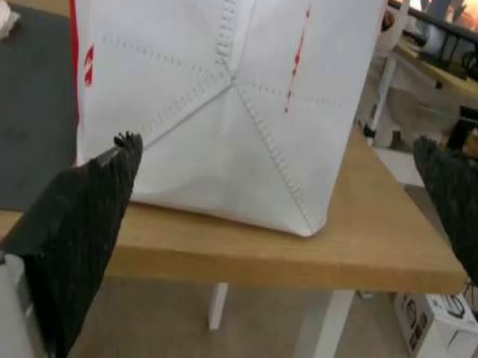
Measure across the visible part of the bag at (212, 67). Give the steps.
Physical size: about 21.8 cm
Edges: (75, 67), (367, 67)
Size in the image = 367 - 75 = 292 px
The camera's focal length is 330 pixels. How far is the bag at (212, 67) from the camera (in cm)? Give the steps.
Depth = focal length * physical size / size in the image = 330 * 21.8 / 292 = 24.6 cm
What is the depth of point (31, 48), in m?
0.426
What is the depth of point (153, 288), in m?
1.192
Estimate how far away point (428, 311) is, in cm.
127.3
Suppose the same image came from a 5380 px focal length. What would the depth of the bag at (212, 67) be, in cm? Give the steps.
Depth = focal length * physical size / size in the image = 5380 * 21.8 / 292 = 401.7 cm
